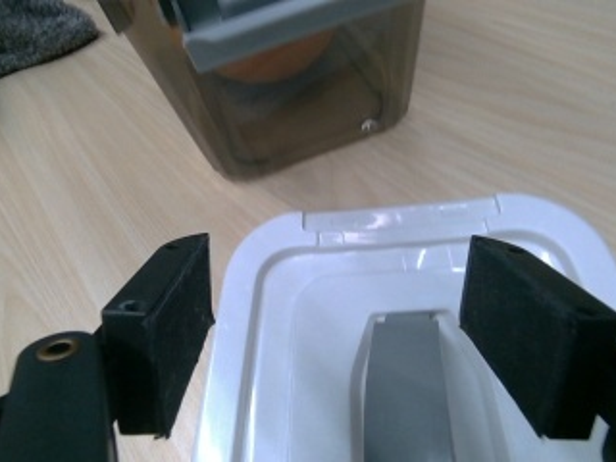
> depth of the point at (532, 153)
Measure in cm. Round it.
approx. 22 cm
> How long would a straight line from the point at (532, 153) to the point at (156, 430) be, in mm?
approx. 224 mm
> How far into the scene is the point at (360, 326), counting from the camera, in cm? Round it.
approx. 17 cm
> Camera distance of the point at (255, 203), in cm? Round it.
approx. 24 cm
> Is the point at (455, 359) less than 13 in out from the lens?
yes
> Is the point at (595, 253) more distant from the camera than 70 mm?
yes
